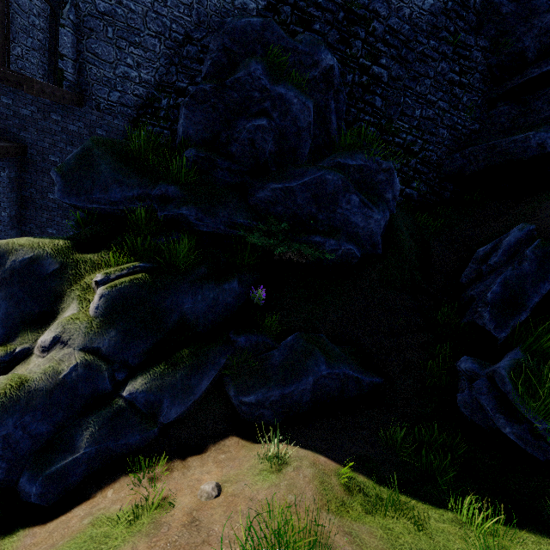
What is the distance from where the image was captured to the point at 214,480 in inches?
178

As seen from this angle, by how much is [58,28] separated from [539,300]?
17.5m

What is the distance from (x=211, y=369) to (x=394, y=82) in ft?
43.1

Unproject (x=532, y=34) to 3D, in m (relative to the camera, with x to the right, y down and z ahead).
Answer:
(10.14, -9.46, 10.84)

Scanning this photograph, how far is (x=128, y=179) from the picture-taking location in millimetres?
7215

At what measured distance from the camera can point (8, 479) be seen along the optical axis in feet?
14.2

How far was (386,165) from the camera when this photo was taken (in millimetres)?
9117

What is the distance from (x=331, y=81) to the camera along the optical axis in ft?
31.0

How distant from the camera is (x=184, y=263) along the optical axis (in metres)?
5.99

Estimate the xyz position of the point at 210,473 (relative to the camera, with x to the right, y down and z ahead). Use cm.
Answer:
(-112, 344, 476)

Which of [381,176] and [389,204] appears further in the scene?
[389,204]

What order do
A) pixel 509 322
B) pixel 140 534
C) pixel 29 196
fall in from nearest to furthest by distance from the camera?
pixel 140 534 → pixel 509 322 → pixel 29 196

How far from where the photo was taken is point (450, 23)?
1116 cm

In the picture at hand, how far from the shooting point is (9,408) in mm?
4324

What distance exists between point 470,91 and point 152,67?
520 inches

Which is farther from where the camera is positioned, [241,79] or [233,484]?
[241,79]

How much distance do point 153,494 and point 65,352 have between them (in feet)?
9.30

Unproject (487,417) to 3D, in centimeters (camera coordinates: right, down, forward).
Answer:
(428, 286, 553)

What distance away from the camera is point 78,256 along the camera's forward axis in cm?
609

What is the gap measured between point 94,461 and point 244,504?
110 inches

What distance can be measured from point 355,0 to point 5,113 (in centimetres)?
1347

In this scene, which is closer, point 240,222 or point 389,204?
point 240,222

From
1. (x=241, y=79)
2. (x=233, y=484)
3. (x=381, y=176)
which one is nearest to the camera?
(x=233, y=484)
